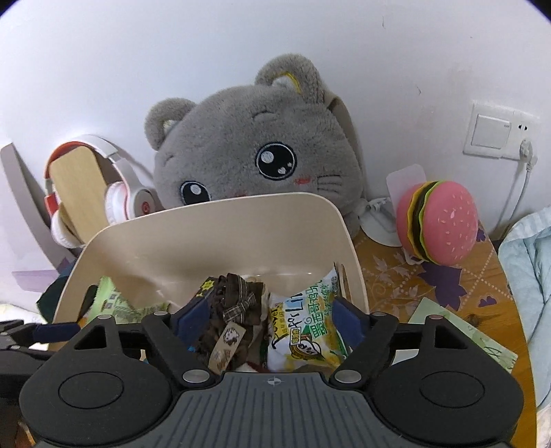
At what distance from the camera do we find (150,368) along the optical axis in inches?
2.19

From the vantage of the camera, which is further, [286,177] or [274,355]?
[286,177]

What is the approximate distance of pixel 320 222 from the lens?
0.240 meters

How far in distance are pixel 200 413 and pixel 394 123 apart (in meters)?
0.342

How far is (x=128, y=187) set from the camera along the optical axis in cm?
31.1

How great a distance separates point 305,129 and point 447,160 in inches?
9.07

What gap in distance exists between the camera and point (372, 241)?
330mm

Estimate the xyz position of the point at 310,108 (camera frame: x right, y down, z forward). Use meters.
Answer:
(0.038, -0.136, 0.241)

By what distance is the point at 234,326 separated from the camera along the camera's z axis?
0.683ft

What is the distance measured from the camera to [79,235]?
0.385 meters

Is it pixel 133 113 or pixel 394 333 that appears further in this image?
pixel 133 113

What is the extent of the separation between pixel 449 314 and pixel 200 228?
0.299 meters

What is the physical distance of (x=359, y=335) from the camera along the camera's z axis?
0.097 metres

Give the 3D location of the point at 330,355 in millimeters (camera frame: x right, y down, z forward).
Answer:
(45, 92, 188)

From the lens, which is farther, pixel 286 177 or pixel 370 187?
pixel 370 187

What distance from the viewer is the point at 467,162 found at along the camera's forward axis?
0.986 ft

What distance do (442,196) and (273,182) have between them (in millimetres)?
179

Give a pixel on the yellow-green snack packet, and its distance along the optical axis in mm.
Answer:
[307, 331], 205 mm
